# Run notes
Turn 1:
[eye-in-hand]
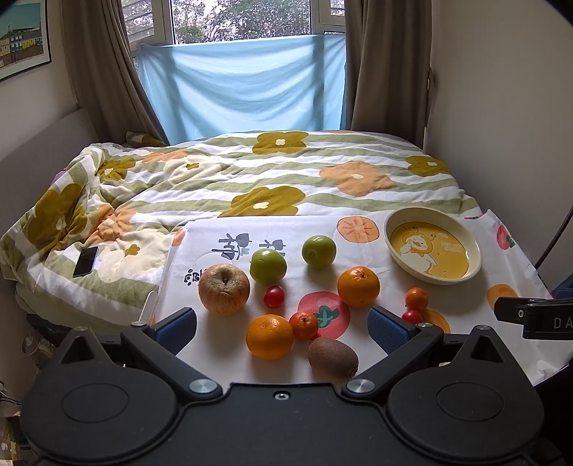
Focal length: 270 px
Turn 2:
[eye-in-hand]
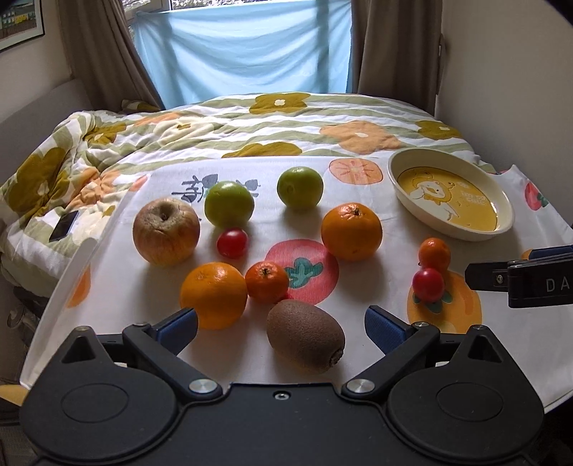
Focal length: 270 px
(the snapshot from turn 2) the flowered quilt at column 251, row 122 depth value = 983 millimeters
